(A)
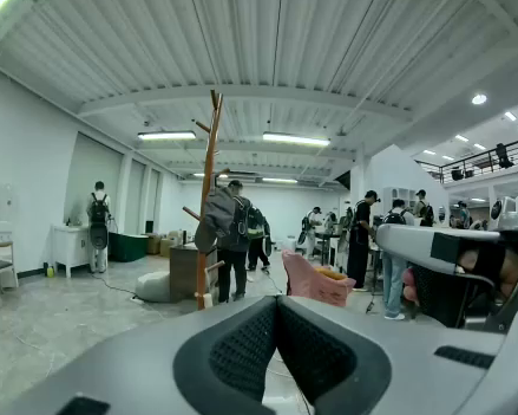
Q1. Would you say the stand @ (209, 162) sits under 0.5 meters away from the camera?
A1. No.

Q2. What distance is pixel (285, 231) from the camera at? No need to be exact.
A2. 6.0 meters.

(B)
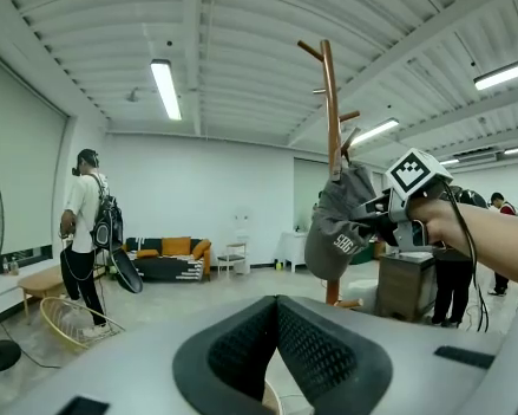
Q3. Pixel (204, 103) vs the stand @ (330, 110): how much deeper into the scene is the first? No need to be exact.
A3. 2.5 meters.

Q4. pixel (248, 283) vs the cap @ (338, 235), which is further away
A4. Pixel (248, 283).

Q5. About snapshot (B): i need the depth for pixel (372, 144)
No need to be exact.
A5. 3.9 meters.

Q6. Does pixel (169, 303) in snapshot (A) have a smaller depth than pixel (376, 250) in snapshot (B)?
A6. Yes.

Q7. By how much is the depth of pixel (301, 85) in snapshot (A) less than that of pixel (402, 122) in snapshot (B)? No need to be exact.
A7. 0.5 meters.

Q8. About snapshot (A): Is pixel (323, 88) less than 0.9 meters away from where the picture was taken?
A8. No.

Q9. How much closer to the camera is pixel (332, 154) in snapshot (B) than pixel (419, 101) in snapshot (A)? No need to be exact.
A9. 1.5 meters.

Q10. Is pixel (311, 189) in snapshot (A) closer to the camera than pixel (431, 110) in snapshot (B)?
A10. No.

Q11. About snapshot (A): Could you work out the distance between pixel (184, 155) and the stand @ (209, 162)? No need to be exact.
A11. 5.0 meters.

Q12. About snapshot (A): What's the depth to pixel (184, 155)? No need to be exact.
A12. 5.2 meters.

